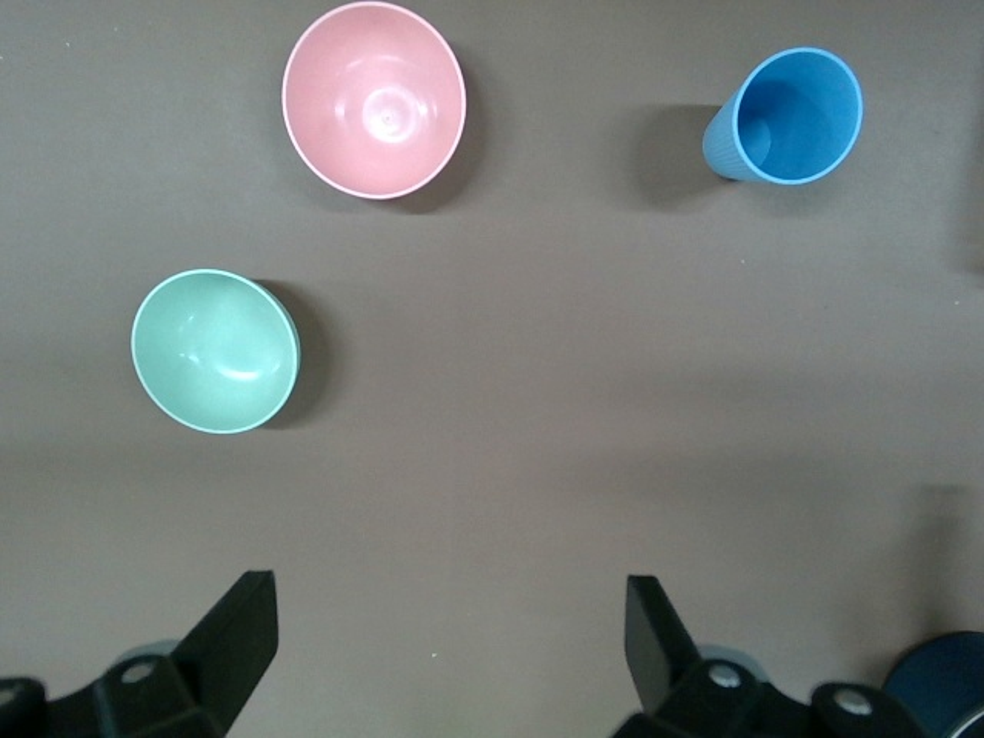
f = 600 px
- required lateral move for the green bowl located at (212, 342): Left.
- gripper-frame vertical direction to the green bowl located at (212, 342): Up.
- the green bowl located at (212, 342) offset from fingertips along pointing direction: 0.367 m.
